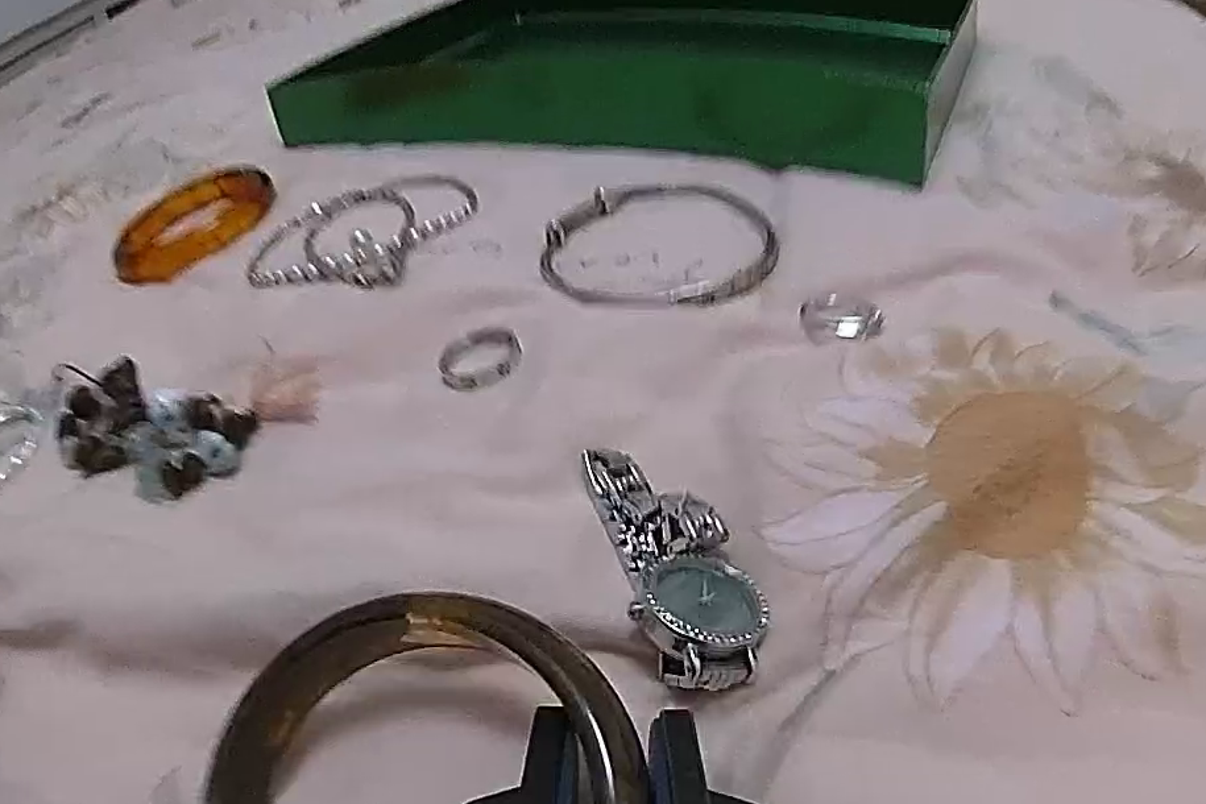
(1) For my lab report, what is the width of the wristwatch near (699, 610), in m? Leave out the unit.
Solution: 0.020
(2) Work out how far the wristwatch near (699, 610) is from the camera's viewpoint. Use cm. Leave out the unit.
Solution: 13.7
